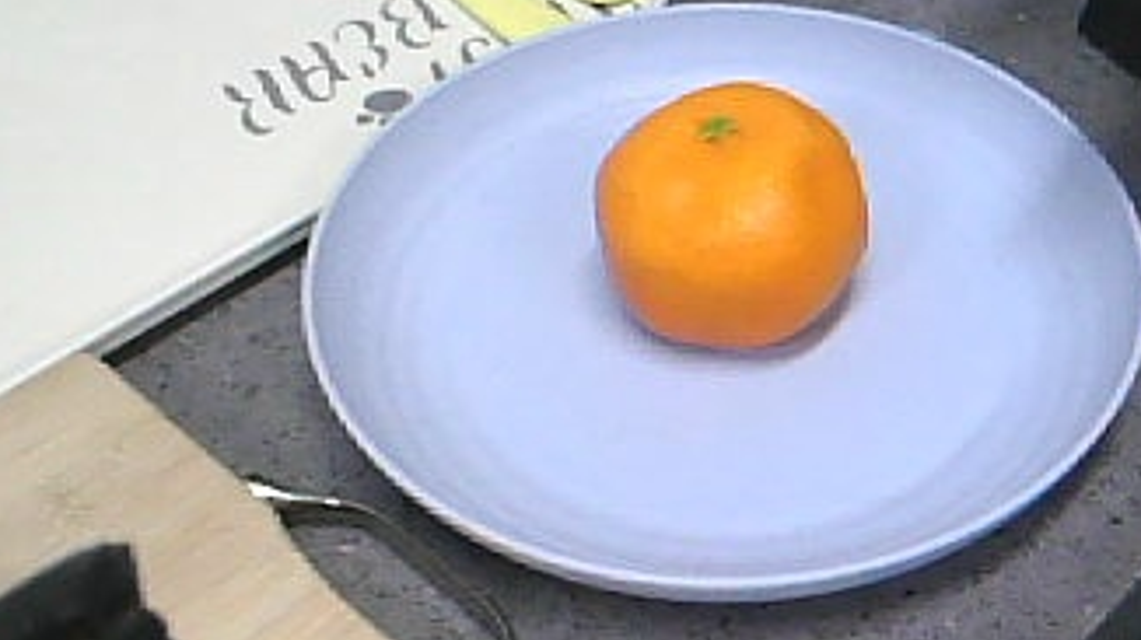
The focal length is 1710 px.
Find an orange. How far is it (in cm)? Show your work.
Location: (729, 197)
Edges: (614, 278), (855, 157)
Span in pixels = sqrt((855 - 614)**2 + (278 - 157)**2) = 270 px
Physical span ~ 7.1 cm
Depth = focal length * physical span / span in pixels = 1710 * 7.1 / 270 = 45.0 cm
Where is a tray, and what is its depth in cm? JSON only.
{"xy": [29, 82], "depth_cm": 55.2}
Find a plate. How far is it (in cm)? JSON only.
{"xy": [628, 459], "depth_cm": 44.0}
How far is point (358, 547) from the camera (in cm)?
42.4
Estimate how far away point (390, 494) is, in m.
0.44
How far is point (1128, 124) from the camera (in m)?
0.55
